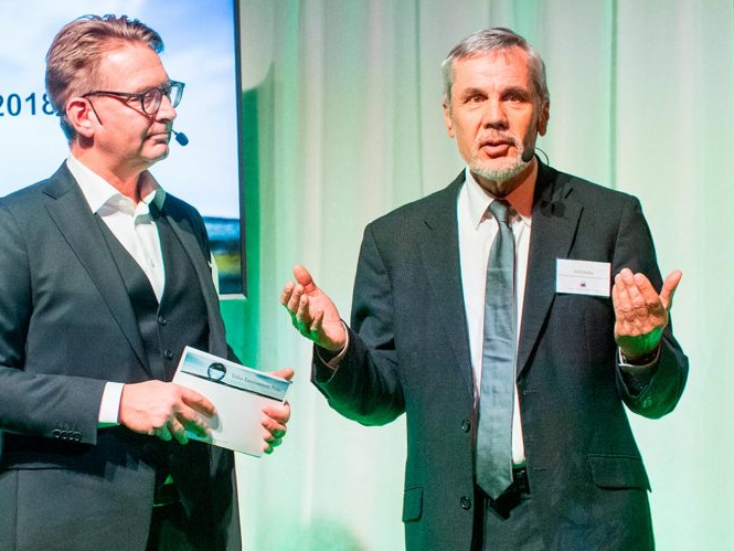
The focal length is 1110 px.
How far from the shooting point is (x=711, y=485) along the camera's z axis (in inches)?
145

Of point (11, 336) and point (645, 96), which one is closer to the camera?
point (11, 336)

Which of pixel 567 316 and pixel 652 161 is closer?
pixel 567 316

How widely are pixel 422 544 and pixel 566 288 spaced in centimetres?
57

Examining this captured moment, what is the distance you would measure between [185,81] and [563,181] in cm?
151

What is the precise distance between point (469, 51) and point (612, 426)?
0.83m

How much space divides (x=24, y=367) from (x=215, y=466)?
412mm

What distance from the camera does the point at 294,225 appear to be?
3799 millimetres

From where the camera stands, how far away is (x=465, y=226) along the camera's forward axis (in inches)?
92.3

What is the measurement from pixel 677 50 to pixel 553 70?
409 millimetres

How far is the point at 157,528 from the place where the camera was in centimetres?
203

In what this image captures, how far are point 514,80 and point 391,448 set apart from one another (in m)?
1.77

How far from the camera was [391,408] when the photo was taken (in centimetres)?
233

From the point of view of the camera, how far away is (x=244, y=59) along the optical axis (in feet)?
12.4

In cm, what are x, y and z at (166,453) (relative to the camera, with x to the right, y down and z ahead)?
(-38, 34, 207)

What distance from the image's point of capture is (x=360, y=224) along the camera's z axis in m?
3.79

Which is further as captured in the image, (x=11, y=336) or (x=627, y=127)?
(x=627, y=127)

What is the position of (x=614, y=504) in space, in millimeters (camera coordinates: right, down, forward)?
(458, 425, 2090)

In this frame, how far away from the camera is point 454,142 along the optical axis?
12.5 feet

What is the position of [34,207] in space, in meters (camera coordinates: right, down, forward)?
(-0.65, -0.13, 2.13)

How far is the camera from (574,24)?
12.5ft
